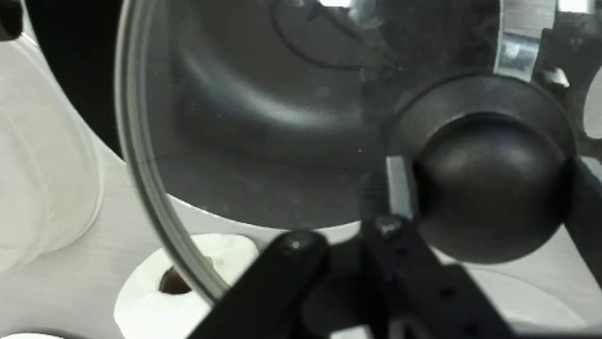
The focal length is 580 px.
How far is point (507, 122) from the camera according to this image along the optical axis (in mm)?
150

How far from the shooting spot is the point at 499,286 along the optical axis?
0.43m

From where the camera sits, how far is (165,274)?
49.0 cm

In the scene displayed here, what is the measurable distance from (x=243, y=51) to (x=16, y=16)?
0.607 feet

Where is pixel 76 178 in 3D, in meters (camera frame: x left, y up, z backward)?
(0.182, -0.006, -0.508)

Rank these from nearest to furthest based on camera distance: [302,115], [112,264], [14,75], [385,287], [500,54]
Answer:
[385,287] < [500,54] < [302,115] < [14,75] < [112,264]

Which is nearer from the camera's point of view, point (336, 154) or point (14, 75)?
point (336, 154)

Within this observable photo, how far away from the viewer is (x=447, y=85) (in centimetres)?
16.3

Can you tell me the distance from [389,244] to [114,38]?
287mm

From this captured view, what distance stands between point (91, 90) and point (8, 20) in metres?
0.05

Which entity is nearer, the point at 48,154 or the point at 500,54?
the point at 500,54

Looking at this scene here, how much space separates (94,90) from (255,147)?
0.528 ft

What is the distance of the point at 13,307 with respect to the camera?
2.176 feet

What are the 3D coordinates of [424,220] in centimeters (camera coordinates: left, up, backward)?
(-3.4, -1.4, -16.0)

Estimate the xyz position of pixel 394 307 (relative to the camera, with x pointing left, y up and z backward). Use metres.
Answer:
(-0.017, -0.025, -0.104)

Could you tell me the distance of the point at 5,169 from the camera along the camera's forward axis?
48.1cm

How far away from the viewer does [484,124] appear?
150 mm

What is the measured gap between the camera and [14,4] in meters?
0.33

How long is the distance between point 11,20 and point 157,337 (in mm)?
244

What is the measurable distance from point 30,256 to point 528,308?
413 millimetres

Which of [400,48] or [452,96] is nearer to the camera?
[452,96]

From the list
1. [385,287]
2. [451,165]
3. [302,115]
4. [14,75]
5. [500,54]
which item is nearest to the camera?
[385,287]

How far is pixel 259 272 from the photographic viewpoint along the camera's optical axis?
0.366 ft
